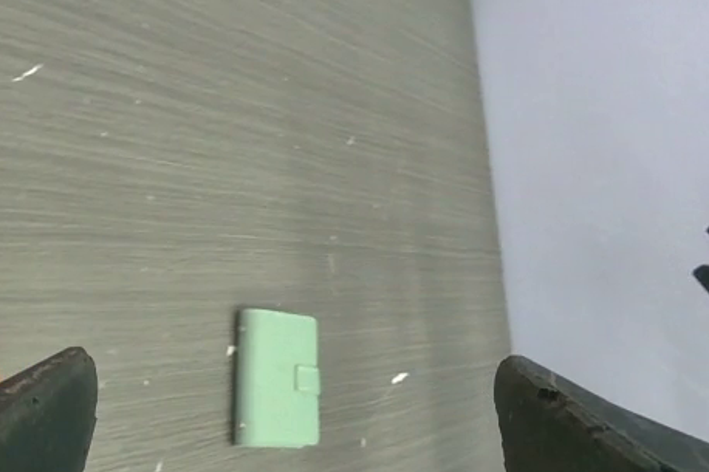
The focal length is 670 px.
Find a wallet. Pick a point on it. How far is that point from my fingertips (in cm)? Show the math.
Where the fingertips would meet: at (292, 357), depth ≈ 14.9 cm
Wallet: at (293, 362), depth ≈ 53.4 cm
Forward = object depth − fingertip depth = 53.4 − 14.9 = 38.5 cm
Right of the fingertips ≈ -0.5 cm
Down from the fingertips ≈ 5.1 cm
Straight-line distance = √(forward² + right² + down²) = √(38.5² + (-0.5)² + 5.1²) = 38.8 cm
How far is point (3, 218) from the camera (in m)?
0.395
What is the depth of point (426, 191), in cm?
78.3
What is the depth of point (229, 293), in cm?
52.5
